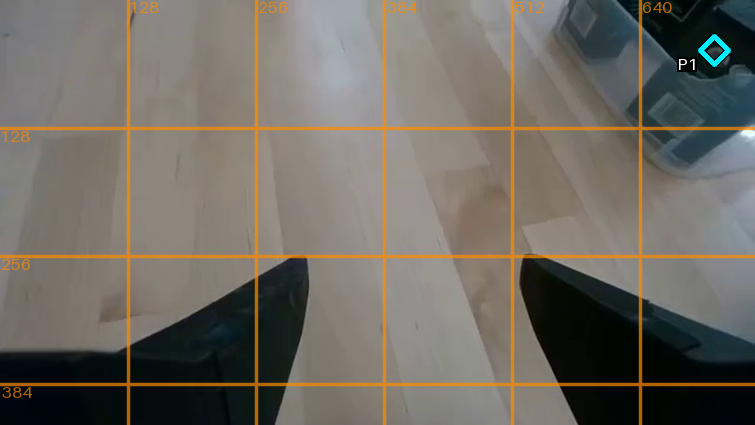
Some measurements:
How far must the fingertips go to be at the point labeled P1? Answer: 24.8 centimetres
